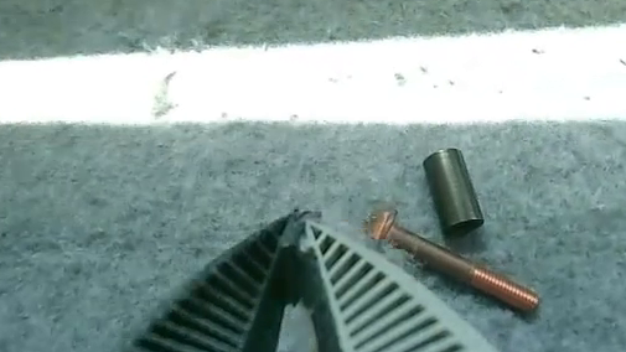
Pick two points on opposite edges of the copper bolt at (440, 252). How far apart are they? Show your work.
True size ≈ 7.4 cm
Endpoints: (369, 217), (538, 301)
Size in pixels = sqrt((538 - 369)^2 + (301 - 217)^2) = 189 px
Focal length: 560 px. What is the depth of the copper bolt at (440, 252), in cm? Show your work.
Distance from the camera = focal length * true size / size in pixels = 560 * 7.4 / 189 = 21.9 cm
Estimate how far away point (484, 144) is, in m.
0.262
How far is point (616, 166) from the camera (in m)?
0.254
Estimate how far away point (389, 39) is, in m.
0.294
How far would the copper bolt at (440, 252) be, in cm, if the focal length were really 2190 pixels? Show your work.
Distance from the camera = focal length * true size / size in pixels = 2190 * 7.4 / 189 = 85.7 cm
